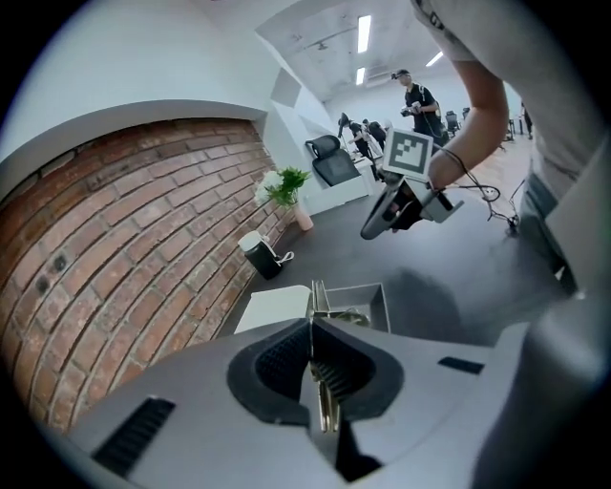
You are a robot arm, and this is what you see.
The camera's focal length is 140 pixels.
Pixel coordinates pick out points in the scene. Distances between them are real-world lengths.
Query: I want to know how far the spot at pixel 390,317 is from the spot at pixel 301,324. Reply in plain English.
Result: Best guess: 19.1cm.
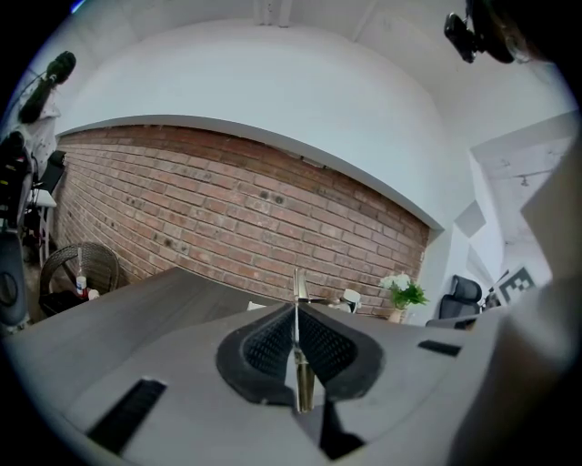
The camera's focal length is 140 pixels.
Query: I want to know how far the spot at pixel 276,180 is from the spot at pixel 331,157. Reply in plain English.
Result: Best guess: 25.9cm.
